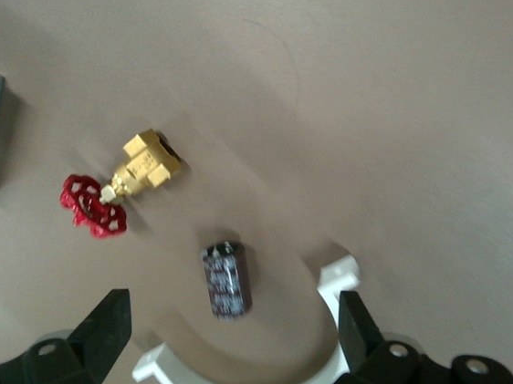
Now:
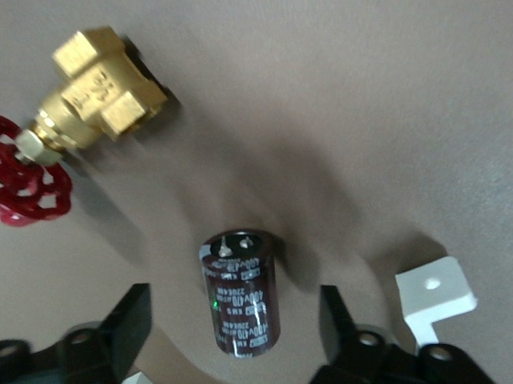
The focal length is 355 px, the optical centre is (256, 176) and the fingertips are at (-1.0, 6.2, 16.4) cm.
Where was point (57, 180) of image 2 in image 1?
[117, 212]
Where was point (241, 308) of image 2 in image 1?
[225, 287]
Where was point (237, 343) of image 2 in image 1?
[223, 310]
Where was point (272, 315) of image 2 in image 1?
[245, 291]
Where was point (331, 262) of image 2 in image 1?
[282, 260]
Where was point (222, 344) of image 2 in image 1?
[215, 312]
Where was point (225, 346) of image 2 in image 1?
[217, 313]
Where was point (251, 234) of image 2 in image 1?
[232, 243]
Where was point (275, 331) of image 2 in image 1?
[246, 302]
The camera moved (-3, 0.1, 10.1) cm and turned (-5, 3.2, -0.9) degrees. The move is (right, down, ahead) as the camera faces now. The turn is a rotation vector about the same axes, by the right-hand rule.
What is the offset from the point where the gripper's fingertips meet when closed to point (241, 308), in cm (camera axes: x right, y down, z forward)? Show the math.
Match in image 1: (225, 287)
Lens distortion: small
Without the rotation = (225, 287) rotated by (5, -3.2, 0.9) degrees = (204, 254)
Shift in y = 254 - 308 = -54 px
Pixels from centre = 254 - 176 = 78 px
Depth = (focal length * move down - pixels from centre * move ahead) / shift = (355 * 0.1 - 78 * 10.1) / (-54) = (35.5 - 787.8) / (-54) = -752.3 / (-54) = 13.9 cm
Right of the camera = (x - centre x) * depth / focal length = (241 - 256) * 13.9 / 355 = -0.6 cm
Down from the camera = (y - centre y) * depth / focal length = (308 - 176) * 13.9 / 355 = 5.2 cm
From the fingertips = (right, down, depth) - fingertips = (-0.6, 5.2, 13.9) - (-1.0, 6.2, 16.4) = (0.4, -1.0, -2.5) cm
Between the fingers? maybe
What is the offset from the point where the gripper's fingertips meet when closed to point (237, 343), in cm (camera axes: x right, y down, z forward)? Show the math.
Match in image 1: (223, 310)
Lens distortion: small
Without the rotation = (223, 310) rotated by (5, -3.2, 0.9) degrees = (202, 276)
Shift in y = 276 - 343 = -67 px
Pixels from centre = 276 - 176 = 100 px
Depth = (focal length * move down - pixels from centre * move ahead) / shift = (355 * 0.1 - 100 * 10.1) / (-67) = (35.5 - 1010) / (-67) = -974.5 / (-67) = 14.5 cm
Right of the camera = (x - centre x) * depth / focal length = (237 - 256) * 14.5 / 355 = -0.8 cm
Down from the camera = (y - centre y) * depth / focal length = (343 - 176) * 14.5 / 355 = 6.8 cm
From the fingertips = (right, down, depth) - fingertips = (-0.8, 6.8, 14.5) - (-1.0, 6.2, 16.4) = (0.2, 0.6, -1.9) cm
Between the fingers? yes
